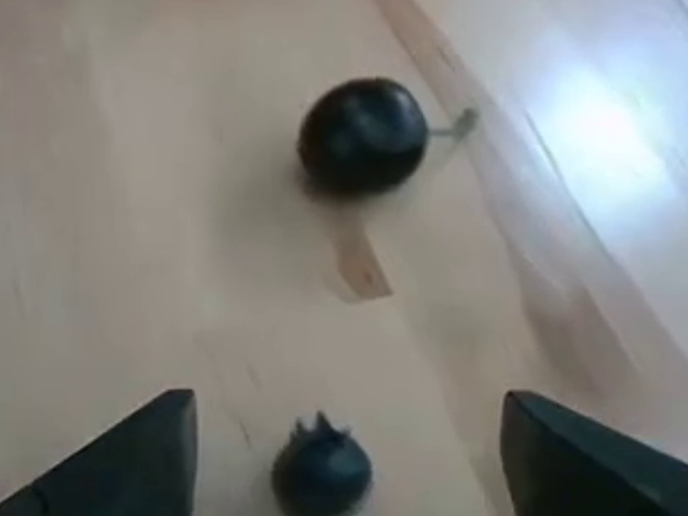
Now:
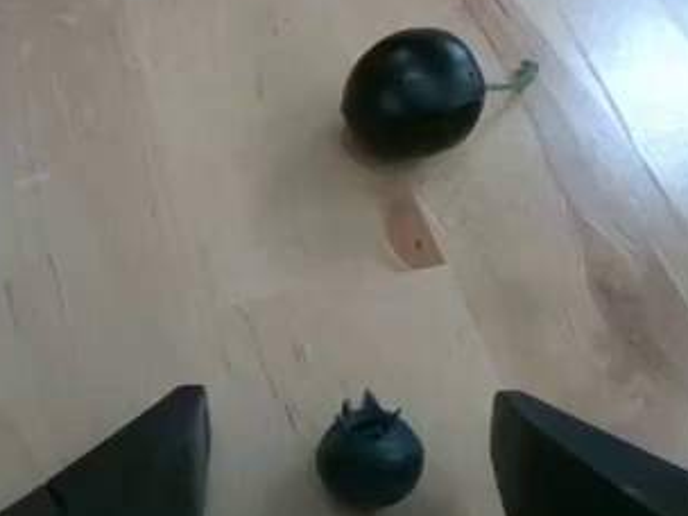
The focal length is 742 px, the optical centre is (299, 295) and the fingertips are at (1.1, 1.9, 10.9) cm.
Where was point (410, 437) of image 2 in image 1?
[360, 455]
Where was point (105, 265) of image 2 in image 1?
[69, 293]
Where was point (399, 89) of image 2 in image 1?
[350, 134]
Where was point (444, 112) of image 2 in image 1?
[392, 155]
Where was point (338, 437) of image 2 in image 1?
[293, 455]
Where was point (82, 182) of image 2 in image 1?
[48, 214]
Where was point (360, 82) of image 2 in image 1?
[314, 127]
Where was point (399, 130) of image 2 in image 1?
[349, 171]
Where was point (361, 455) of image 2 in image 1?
[315, 471]
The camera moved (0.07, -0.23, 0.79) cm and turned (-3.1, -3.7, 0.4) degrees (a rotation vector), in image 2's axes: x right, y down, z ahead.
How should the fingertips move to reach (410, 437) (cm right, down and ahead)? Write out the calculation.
Same point in image 1: (360, 455)
Lens distortion: small
With the camera's turn undone = (360, 455) rotated by (3.1, 3.7, -0.4) degrees = (409, 414)
Disparity in y = 414 - 437 = -23 px
Pixels from centre = 414 - 295 = 119 px
Depth = (focal length · move down - pixels from centre · move ahead) / disparity = (742 · (-0.23) - 119 · 0.79) / (-23) = (-170.66 - 94.01) / (-23) = -264.67 / (-23) = 11.5 cm
Right of the camera = (x - centre x) · depth / focal length = (410 - 299) · 11.5 / 742 = 1.7 cm
Down from the camera = (y - centre y) · depth / focal length = (437 - 295) · 11.5 / 742 = 2.2 cm
Offset = (right, down, depth) - fingertips = (1.7, 2.2, 11.5) - (1.1, 1.9, 10.9) = (0.6, 0.3, 0.6) cm
Would the fingertips close on that exact spot? yes
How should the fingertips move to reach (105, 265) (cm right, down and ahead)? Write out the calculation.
Same point in image 1: (69, 293)
Lens distortion: small
With the camera's turn undone = (69, 293) rotated by (3.1, 3.7, -0.4) degrees = (120, 255)
Disparity in x = 120 - 105 = 15 px
Pixels from centre = 120 - 299 = -179 px
Depth = (focal length · move right - pixels from centre · move ahead) / disparity = (742 · 0.07 - (-179) · 0.79) / 15 = (51.94 - (-141.41)) / 15 = 193.35 / 15 = 12.9 cm
Right of the camera = (x - centre x) · depth / focal length = (105 - 299) · 12.9 / 742 = -3.4 cm
Down from the camera = (y - centre y) · depth / focal length = (265 - 295) · 12.9 / 742 = -0.5 cm
Offset = (right, down, depth) - fingertips = (-3.4, -0.5, 12.9) - (1.1, 1.9, 10.9) = (-4.5, -2.4, 2.0) cm
Would the fingertips close on that exact spot? no
